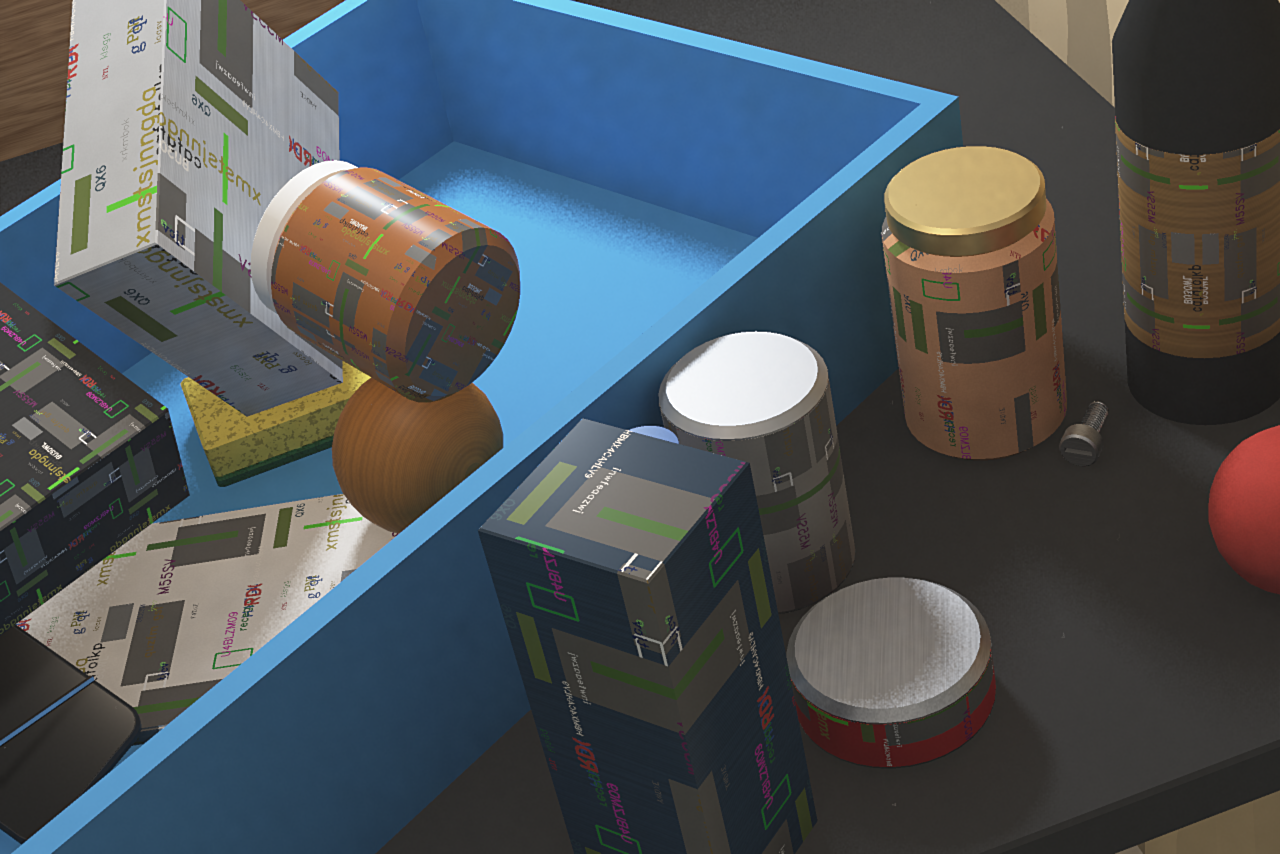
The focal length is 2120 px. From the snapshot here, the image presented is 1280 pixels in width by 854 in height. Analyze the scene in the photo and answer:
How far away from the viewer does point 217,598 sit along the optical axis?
3.324ft

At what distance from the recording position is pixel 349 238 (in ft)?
3.094

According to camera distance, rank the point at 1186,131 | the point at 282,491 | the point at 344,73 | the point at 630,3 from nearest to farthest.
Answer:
the point at 1186,131 < the point at 282,491 < the point at 344,73 < the point at 630,3

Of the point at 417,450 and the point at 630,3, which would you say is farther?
the point at 630,3

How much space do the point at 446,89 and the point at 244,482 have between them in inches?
13.08

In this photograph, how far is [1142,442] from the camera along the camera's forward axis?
1.001 m

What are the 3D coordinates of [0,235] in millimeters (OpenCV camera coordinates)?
(-336, -101, 1111)

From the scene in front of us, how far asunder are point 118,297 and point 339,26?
0.313 meters

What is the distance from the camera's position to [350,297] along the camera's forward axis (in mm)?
937

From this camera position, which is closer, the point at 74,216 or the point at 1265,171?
the point at 1265,171

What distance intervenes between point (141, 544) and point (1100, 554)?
0.468 m

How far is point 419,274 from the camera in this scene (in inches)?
36.37

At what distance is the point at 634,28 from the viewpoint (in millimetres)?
1162

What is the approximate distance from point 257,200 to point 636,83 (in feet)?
0.804

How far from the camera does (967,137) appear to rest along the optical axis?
4.069 feet

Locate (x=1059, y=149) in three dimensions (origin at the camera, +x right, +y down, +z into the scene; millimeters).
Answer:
(240, -159, 1213)

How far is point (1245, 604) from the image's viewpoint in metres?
0.906
